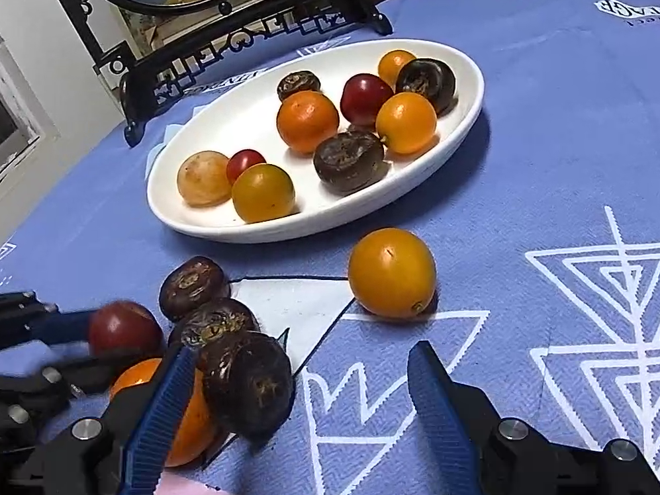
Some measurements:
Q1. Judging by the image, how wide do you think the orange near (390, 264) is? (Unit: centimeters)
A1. Looks like 3.6 cm.

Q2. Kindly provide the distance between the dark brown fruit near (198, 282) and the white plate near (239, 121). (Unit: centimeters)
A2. It comes to 20.7 cm.

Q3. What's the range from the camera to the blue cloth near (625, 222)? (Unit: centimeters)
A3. Roughly 15.3 cm.

